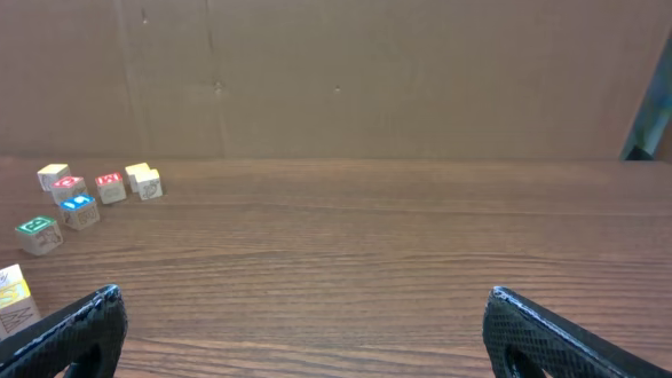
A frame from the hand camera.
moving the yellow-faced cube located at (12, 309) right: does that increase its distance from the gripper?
No

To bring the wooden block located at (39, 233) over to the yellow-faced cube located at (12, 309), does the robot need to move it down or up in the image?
Down

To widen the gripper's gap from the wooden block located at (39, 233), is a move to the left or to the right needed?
Right

